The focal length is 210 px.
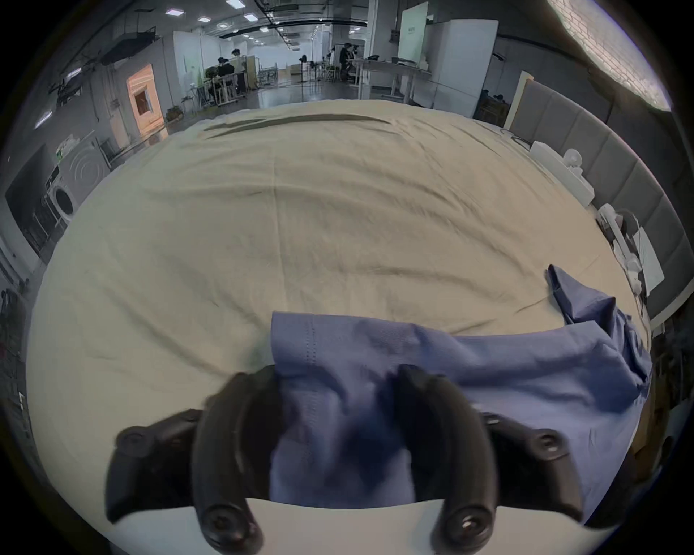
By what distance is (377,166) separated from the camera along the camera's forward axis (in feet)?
0.716

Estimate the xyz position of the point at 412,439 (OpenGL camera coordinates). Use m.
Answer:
(0.037, -0.090, -0.088)

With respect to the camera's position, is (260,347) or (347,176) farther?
(347,176)

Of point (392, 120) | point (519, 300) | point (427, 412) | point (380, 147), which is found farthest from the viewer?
point (392, 120)

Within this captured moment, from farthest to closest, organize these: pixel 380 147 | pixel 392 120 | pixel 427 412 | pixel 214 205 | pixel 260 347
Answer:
1. pixel 392 120
2. pixel 380 147
3. pixel 214 205
4. pixel 260 347
5. pixel 427 412

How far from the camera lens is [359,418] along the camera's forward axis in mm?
108

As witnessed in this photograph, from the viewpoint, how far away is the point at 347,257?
14.2cm

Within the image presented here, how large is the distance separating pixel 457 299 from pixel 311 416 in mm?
122

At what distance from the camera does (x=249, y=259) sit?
5.37 inches

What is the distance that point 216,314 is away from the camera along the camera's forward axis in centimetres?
11.2

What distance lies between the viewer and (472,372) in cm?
12.4

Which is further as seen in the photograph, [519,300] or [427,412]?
[519,300]

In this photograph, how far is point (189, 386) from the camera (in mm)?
86

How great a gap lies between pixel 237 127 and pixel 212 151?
0.441ft

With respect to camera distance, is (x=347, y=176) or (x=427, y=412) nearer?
(x=427, y=412)

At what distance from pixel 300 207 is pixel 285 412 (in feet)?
0.519

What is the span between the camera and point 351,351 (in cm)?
12.1

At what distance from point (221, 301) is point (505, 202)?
33.1 centimetres

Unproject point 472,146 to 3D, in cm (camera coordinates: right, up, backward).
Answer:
(27.0, 28.5, -32.9)

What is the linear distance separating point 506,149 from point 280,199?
62.8cm

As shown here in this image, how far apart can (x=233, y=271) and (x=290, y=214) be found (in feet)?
0.222

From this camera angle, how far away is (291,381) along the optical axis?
4.59 inches

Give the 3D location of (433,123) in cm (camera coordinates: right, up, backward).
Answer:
(21.9, 39.1, -39.2)
